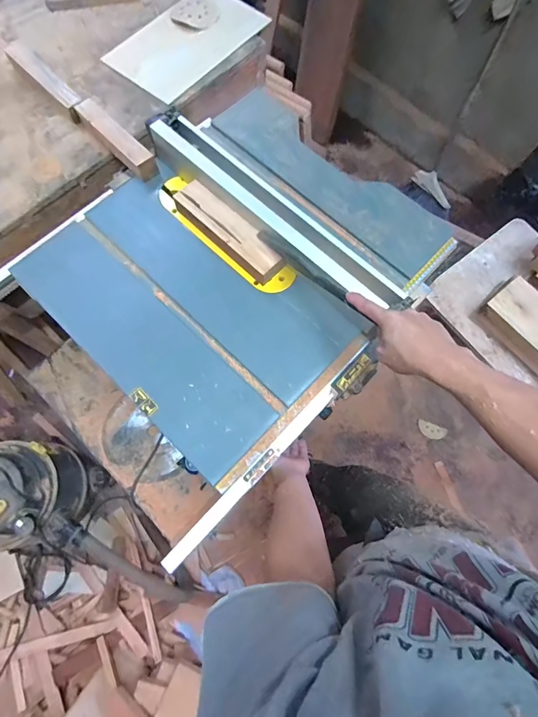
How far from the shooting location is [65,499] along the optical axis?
111.7 centimetres

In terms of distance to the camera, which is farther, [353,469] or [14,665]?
[14,665]

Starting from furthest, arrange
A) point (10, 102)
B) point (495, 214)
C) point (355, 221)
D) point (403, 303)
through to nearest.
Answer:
1. point (495, 214)
2. point (10, 102)
3. point (355, 221)
4. point (403, 303)

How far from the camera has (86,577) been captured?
131.0cm

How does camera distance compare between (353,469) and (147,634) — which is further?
(147,634)

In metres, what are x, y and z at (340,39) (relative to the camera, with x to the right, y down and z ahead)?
(0.358, -1.605, 1.827)

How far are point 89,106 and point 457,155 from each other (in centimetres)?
173.1

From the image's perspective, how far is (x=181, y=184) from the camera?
0.767 meters

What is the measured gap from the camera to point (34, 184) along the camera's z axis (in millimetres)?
785

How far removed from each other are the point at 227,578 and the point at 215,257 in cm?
118.3

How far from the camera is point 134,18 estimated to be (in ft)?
3.111

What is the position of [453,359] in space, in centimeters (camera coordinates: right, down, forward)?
(20.1, 0.1, 39.7)

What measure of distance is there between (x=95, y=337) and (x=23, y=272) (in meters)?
0.200

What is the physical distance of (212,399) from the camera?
2.015 ft

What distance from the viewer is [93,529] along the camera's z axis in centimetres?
135.7

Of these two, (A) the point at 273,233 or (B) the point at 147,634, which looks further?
(B) the point at 147,634

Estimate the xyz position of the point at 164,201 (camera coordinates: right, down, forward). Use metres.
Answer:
(-0.214, -0.321, 0.745)

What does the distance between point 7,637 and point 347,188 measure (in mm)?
1721

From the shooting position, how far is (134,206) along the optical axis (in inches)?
29.24

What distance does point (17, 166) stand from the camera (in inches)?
31.29

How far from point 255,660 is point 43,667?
1436 millimetres

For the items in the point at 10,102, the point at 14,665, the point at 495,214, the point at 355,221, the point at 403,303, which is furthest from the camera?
the point at 495,214

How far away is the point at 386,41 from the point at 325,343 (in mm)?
1894
